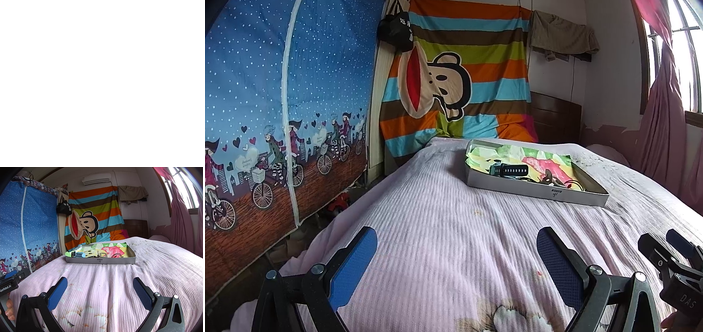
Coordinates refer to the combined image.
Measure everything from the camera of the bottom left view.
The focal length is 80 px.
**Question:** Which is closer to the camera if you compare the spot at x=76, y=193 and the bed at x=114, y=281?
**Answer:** The bed at x=114, y=281.

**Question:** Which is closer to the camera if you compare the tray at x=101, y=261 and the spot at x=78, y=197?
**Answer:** The tray at x=101, y=261.

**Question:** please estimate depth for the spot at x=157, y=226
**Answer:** 124.9cm.

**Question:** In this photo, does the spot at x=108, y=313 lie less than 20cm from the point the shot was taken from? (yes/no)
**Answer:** Yes.

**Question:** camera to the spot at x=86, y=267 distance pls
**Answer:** 32.8cm.

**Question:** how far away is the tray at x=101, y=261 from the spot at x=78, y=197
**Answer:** 195.0cm.

